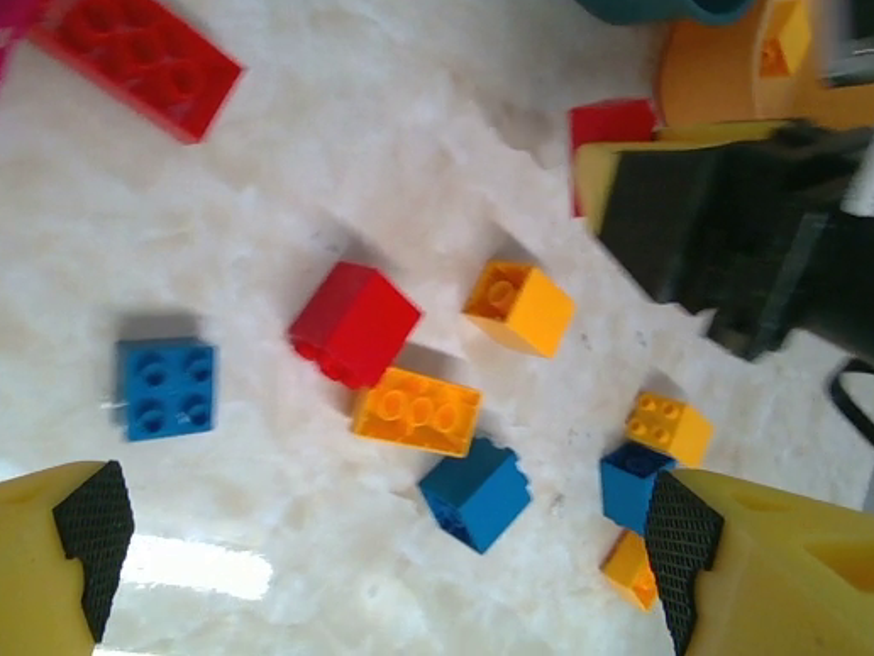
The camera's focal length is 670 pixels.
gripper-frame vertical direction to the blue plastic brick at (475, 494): Down.
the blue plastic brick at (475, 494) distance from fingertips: 23 centimeters.
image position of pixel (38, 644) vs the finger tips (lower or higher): Lower.
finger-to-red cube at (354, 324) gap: 16 centimeters.
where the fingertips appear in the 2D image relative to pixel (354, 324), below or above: Below.
